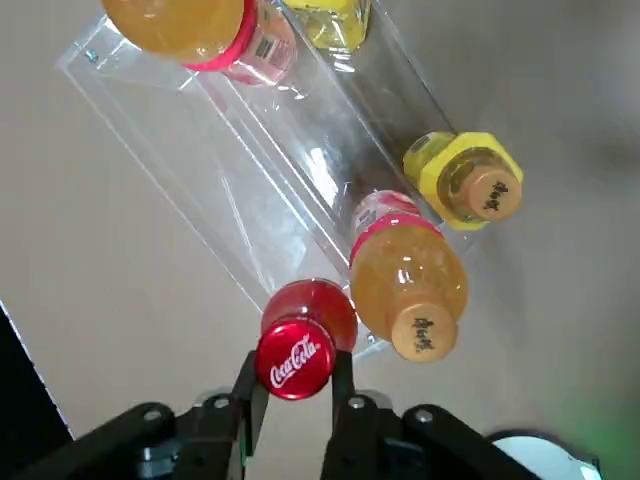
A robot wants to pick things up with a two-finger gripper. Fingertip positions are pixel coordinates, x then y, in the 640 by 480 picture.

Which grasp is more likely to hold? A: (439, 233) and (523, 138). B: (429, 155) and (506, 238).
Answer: B

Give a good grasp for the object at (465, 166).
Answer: [[467, 128], [489, 243]]

